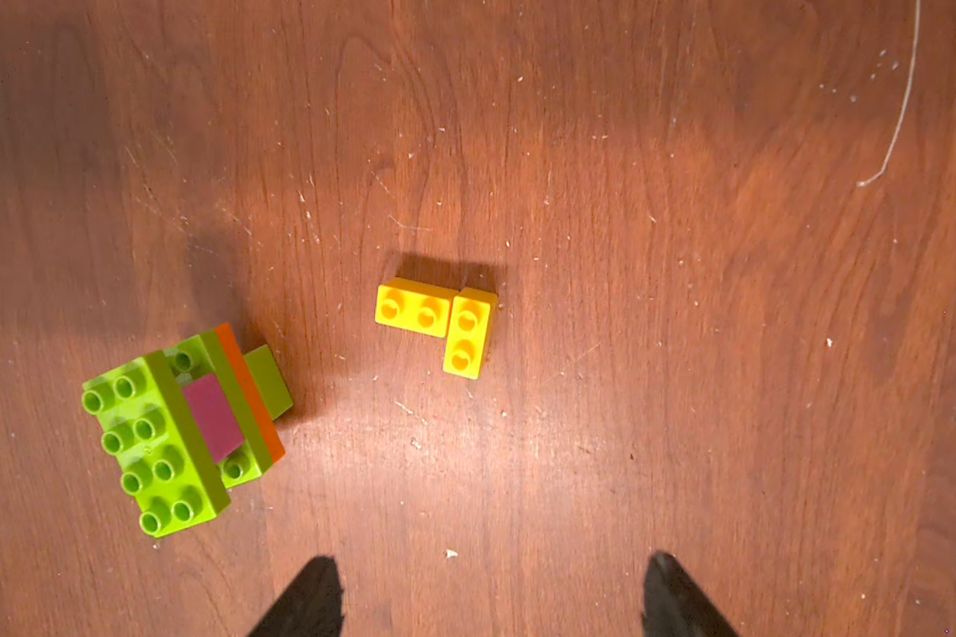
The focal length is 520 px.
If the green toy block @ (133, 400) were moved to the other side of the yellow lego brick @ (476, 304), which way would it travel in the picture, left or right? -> Right.
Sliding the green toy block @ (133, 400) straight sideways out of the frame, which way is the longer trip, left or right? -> Right.
